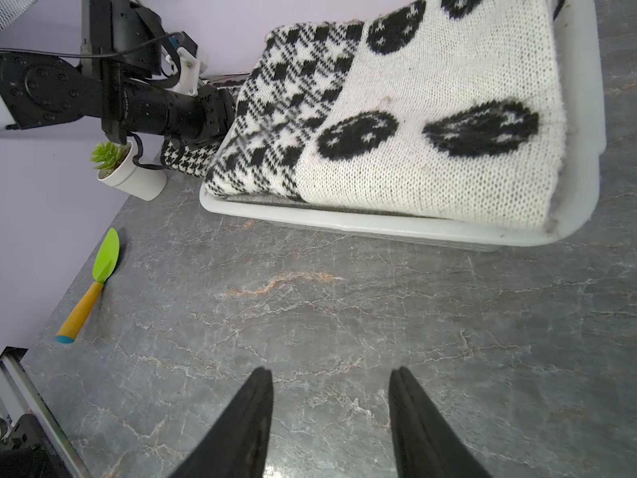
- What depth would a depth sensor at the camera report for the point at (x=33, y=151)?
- 52.4cm.
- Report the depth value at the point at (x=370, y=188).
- 18.5cm.
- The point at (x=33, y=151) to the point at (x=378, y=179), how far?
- 68.8cm.
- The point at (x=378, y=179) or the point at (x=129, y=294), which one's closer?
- The point at (x=378, y=179).
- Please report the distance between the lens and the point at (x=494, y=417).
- 20.1cm.
